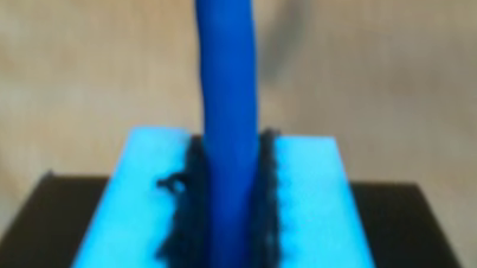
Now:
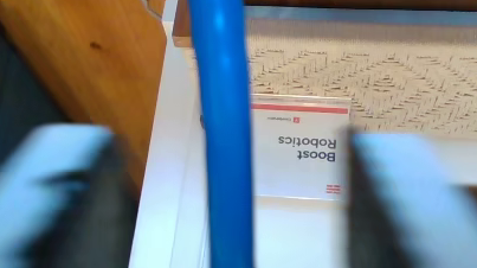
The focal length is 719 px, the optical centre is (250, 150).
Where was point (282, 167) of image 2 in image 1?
out of view
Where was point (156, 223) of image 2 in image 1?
out of view
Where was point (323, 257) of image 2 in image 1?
out of view
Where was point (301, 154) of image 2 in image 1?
out of view
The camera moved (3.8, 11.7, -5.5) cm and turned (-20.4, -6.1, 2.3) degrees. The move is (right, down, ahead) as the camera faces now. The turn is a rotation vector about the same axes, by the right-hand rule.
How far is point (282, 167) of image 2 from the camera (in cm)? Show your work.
Match in image 1: out of view, so can't triangulate
Depth by eye ~ 173.8 cm
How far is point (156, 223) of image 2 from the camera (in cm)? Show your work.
Match in image 1: out of view, so can't triangulate
Depth by eye ~ 173.3 cm
